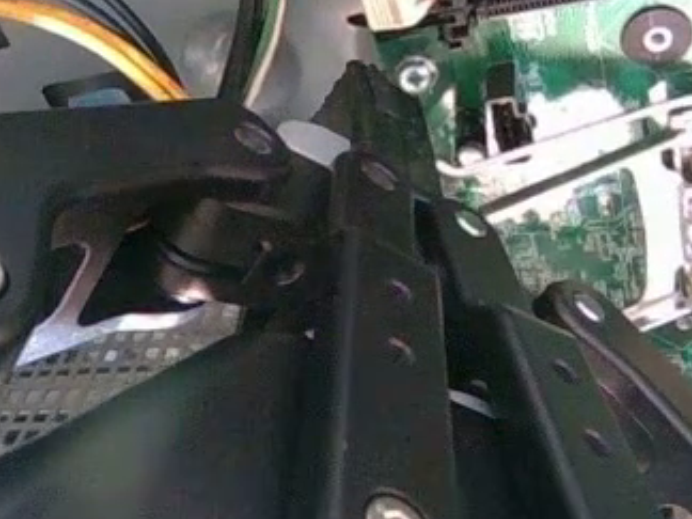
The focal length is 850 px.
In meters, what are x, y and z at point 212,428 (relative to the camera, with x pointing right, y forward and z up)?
(-0.012, 0.075, -0.015)

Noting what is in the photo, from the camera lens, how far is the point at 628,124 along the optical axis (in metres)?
0.161

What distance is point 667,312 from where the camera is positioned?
0.594 feet

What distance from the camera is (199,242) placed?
111 mm

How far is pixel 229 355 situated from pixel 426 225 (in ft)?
0.161

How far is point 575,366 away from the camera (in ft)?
0.328

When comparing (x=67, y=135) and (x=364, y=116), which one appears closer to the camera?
(x=67, y=135)

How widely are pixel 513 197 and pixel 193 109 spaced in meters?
0.072

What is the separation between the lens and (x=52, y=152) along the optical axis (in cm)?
9.1

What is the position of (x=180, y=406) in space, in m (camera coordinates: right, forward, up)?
(-0.015, 0.076, -0.013)

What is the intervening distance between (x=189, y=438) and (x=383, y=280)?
0.101 ft

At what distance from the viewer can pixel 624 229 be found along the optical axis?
0.181 meters

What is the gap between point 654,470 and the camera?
0.112 metres

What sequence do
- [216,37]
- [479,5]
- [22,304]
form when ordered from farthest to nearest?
[216,37] → [479,5] → [22,304]

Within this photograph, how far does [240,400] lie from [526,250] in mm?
121

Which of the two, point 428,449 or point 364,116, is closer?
point 428,449

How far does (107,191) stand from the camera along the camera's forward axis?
0.093m

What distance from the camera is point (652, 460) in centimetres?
11.2

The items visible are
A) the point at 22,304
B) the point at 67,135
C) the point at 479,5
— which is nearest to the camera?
the point at 22,304

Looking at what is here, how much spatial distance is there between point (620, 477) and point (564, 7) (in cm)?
9.0

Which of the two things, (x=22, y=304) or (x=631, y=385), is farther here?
(x=631, y=385)

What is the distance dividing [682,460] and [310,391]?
0.175 ft

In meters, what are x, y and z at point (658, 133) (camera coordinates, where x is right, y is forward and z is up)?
(0.058, 0.158, 0.023)
